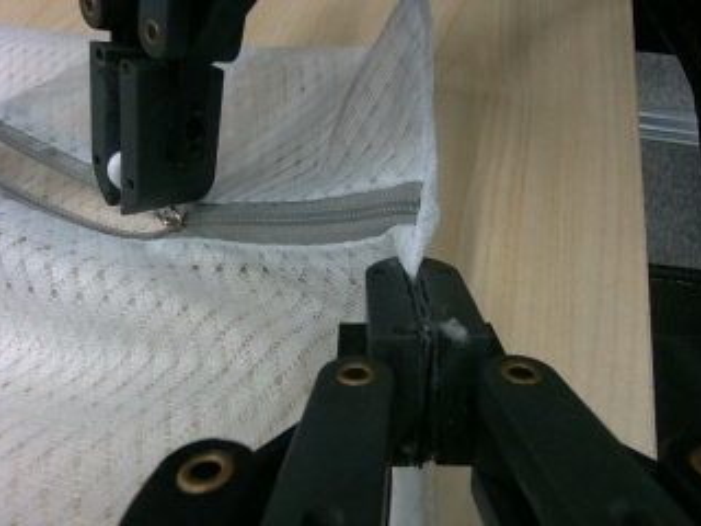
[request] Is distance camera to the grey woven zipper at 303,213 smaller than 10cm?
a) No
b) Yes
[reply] a
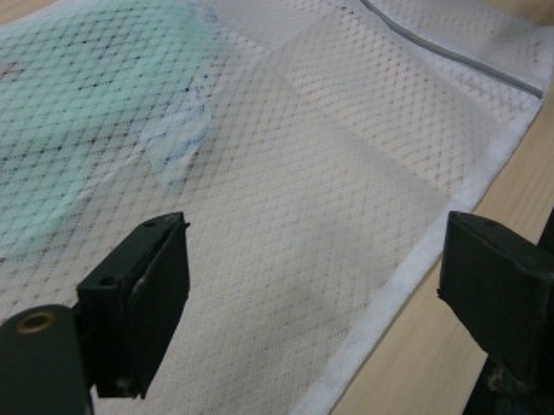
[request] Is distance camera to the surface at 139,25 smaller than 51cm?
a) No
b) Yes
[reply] b
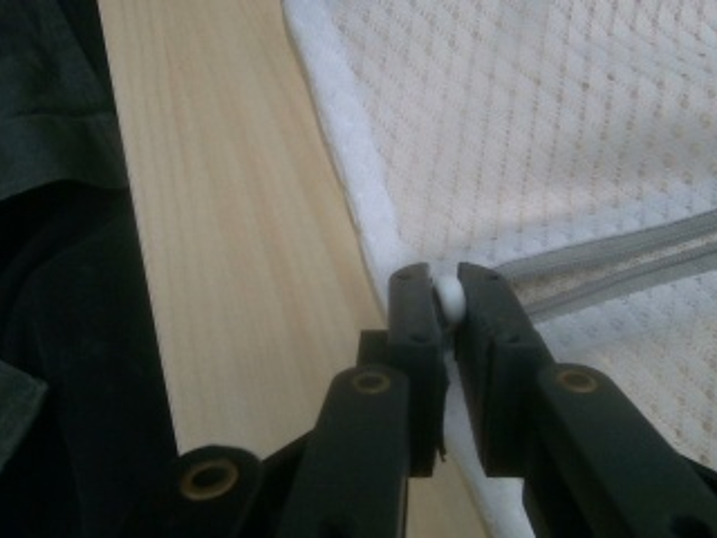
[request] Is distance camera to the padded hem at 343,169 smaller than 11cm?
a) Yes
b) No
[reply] b
